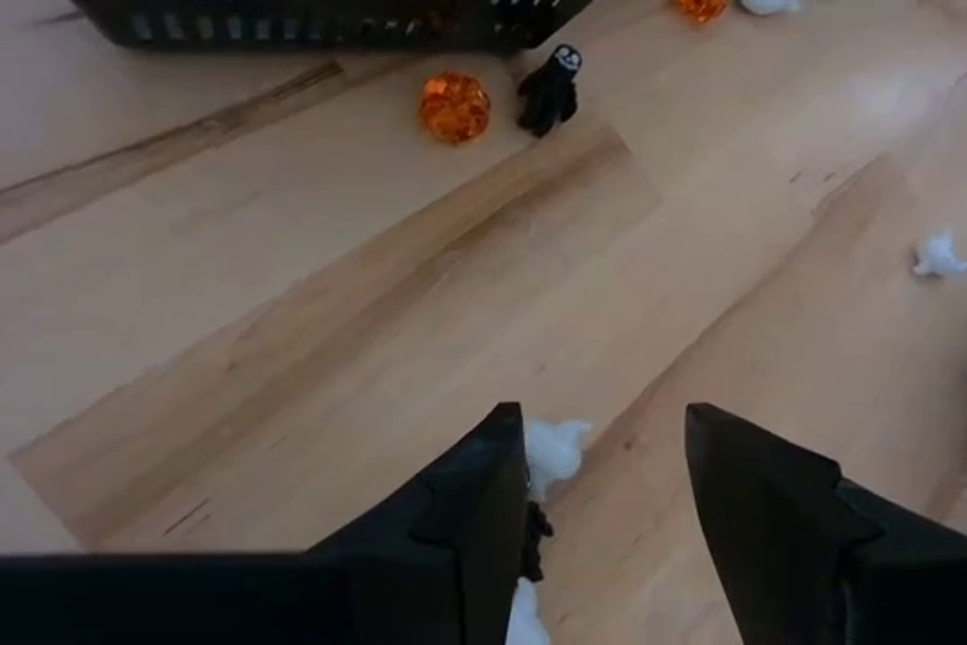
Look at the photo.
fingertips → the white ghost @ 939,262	24.6 cm
